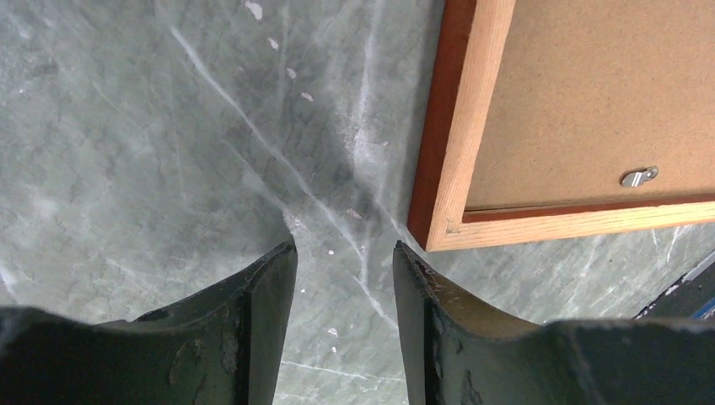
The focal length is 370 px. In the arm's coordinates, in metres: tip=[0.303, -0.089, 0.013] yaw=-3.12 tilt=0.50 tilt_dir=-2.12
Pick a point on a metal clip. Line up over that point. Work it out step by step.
Metal clip: at (637, 177)
Spot straight below the gripper: (337, 237)
Offset right in the image ≈ 0.150 m
Offset up in the image ≈ 0.016 m
Image right, in the arm's axes = (cos(yaw), sin(yaw)) = (cos(-3.12), sin(-3.12)) = (-1.000, -0.022)
Image up, in the arm's axes = (-sin(yaw), cos(yaw)) = (0.022, -1.000)
Move = offset right × image right + offset up × image up = 0.150 × (-1.000, -0.022) + 0.016 × (0.022, -1.000) = (-0.150, -0.019) m
Target = tip + move = (0.303, -0.089) + (-0.150, -0.019) = (0.153, -0.108) m
Distance to move = √((-0.150)² + (-0.019)²) = 0.151 m
Lined up to begin with (within 0.02 m)? 0.151 ≥ 0.02, so no
